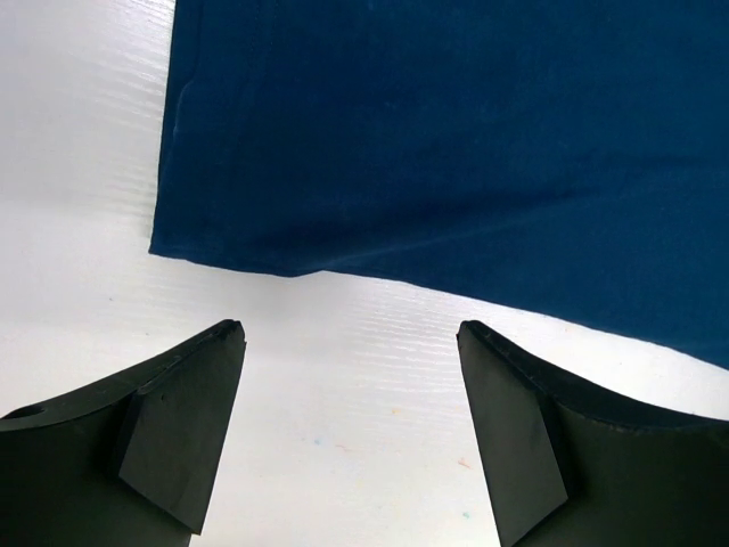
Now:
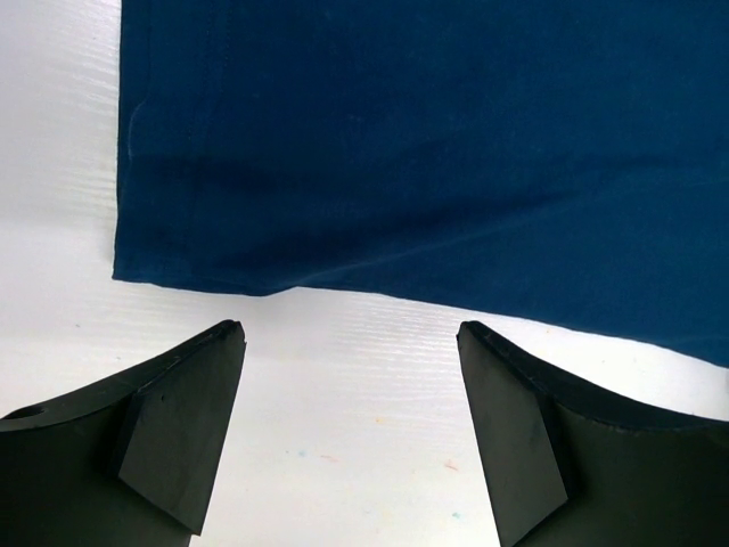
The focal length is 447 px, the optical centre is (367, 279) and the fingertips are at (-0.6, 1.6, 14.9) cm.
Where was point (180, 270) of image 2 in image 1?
[213, 247]
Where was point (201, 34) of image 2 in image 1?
[249, 19]
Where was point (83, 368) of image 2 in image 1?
[113, 342]
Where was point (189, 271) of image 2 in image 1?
[222, 249]
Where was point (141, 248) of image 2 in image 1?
[178, 225]
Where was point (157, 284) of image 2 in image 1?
[191, 260]
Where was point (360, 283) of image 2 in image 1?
[385, 269]
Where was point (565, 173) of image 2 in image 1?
[591, 170]
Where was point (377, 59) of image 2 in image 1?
[414, 50]
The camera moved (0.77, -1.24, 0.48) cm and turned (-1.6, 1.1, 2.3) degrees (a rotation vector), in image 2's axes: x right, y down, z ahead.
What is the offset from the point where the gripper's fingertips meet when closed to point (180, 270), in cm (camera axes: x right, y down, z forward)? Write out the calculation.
In image 1: (213, 247)
Lens distortion: small
Without the rotation = (213, 247) rotated by (1.6, -1.1, -2.3) degrees = (202, 241)
Parallax in y = 241 - 270 = -29 px
Pixels from centre = 241 - 279 = -38 px
Depth = (focal length * move down - pixels from centre * move ahead) / parallax = (447 * (-1.24) - (-38) * 0.48) / (-29) = (-554.28 - (-18.24)) / (-29) = -536.04 / (-29) = 18.5 cm
Right of the camera = (x - centre x) * depth / focal length = (180 - 367) * 18.5 / 447 = -7.7 cm
Down from the camera = (y - centre y) * depth / focal length = (270 - 279) * 18.5 / 447 = -0.4 cm
Offset = (right, down, depth) - fingertips = (-7.7, -0.4, 18.5) - (-0.6, 1.6, 14.9) = (-7.1, -2.0, 3.6) cm
Is that point where the fingertips would close? no
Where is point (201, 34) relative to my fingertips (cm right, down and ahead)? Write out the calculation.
In image 1: (249, 19)
Lens distortion: small
Without the rotation = (249, 19) rotated by (1.6, -1.1, -2.3) degrees = (227, 6)
Parallax in y = 6 - 34 = -28 px
Pixels from centre = 6 - 279 = -273 px
Depth = (focal length * move down - pixels from centre * move ahead) / parallax = (447 * (-1.24) - (-273) * 0.48) / (-28) = (-554.28 - (-131.04)) / (-28) = -423.24 / (-28) = 15.1 cm
Right of the camera ~ -5.7 cm
Down from the camera ~ -8.4 cm
Offset = (right, down, depth) - fingertips = (-5.7, -8.4, 15.1) - (-0.6, 1.6, 14.9) = (-5.1, -10.0, 0.2) cm
Is that point where the fingertips would close? no
